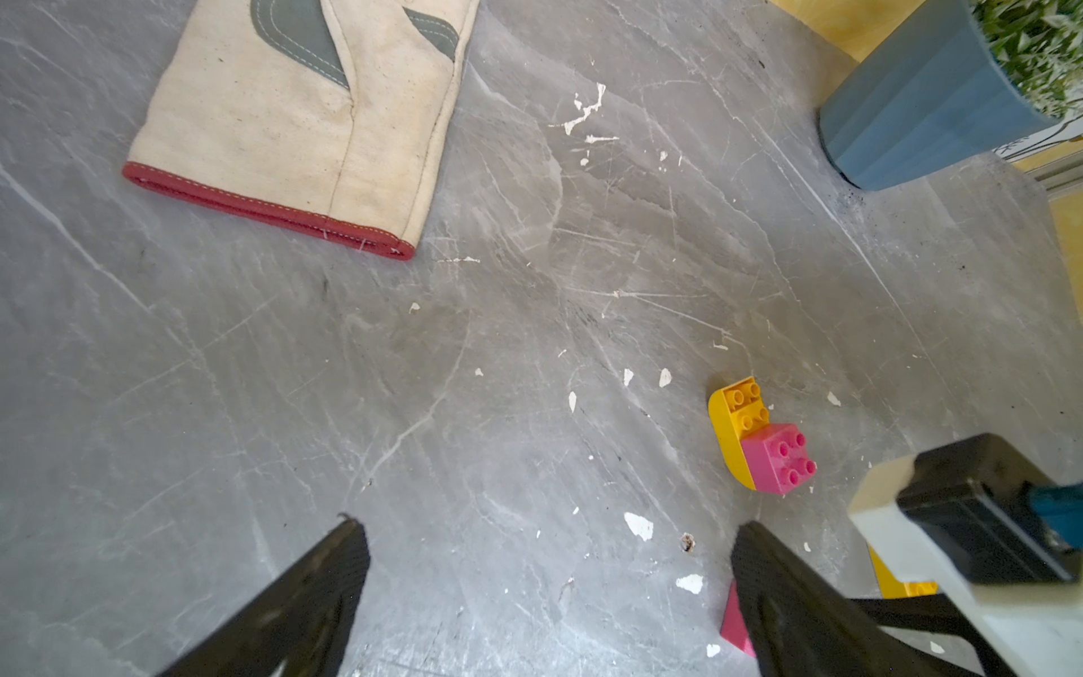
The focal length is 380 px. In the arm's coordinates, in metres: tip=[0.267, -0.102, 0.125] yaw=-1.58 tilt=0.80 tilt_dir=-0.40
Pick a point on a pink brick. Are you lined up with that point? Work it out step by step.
Pink brick: at (780, 466)
Spot straight below the gripper: (464, 486)
Offset right in the image ≈ 0.184 m
Offset up in the image ≈ 0.006 m
Image right, in the arm's axes = (cos(yaw), sin(yaw)) = (cos(-1.58), sin(-1.58)) = (-0.009, -1.000)
Image up, in the arm's axes = (-sin(yaw), cos(yaw)) = (1.000, -0.009)
Move = offset right × image right + offset up × image up = 0.184 × (-0.009, -1.000) + 0.006 × (1.000, -0.009) = (0.004, -0.184) m
Goal = tip + move = (0.267, -0.102) + (0.004, -0.184) = (0.271, -0.286) m
Distance to move = √(0.004² + (-0.184)²) = 0.184 m
Lined up (within 0.02 m)? 0.184 ≥ 0.02, so no
